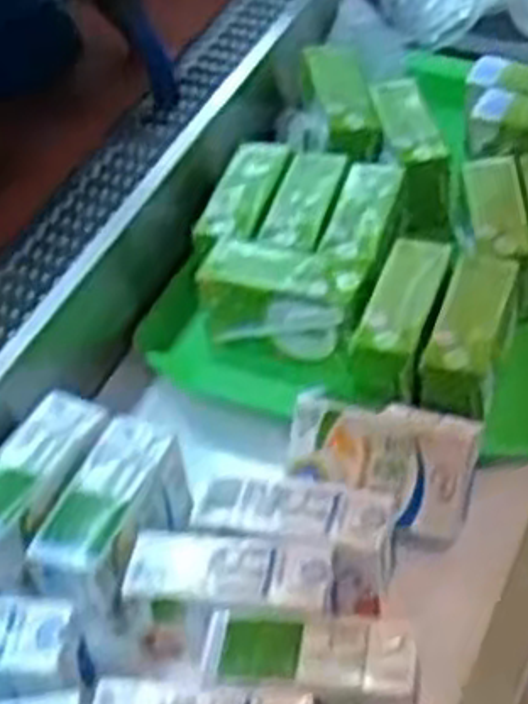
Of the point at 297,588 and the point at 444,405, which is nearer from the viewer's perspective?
the point at 297,588

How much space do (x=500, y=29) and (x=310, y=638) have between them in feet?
2.025

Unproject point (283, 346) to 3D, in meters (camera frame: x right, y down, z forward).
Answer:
(0.013, -0.004, 0.826)

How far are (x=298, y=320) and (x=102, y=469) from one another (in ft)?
0.584

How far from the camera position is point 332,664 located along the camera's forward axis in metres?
0.617

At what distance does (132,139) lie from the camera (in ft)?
7.356

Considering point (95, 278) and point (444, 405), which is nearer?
point (444, 405)

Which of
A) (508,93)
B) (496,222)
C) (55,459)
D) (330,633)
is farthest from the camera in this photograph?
(508,93)

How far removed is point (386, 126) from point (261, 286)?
0.601 ft

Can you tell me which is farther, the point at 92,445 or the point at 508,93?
the point at 508,93

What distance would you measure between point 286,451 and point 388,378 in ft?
0.249

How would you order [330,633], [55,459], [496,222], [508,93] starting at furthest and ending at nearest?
[508,93] → [496,222] → [55,459] → [330,633]

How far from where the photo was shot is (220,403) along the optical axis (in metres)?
0.795

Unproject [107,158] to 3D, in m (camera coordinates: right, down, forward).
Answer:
(-0.263, -0.328, 2.197)

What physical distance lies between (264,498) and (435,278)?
19.4cm

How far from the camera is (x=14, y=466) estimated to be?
28.59 inches

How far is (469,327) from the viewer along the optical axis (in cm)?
76.2

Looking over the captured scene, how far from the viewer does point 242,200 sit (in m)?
0.864

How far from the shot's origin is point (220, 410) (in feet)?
2.560

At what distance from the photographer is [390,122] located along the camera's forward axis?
925mm

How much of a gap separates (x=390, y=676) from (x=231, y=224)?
0.350m

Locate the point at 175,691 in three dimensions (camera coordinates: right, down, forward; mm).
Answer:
(-44, 168, 622)

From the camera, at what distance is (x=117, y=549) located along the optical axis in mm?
684
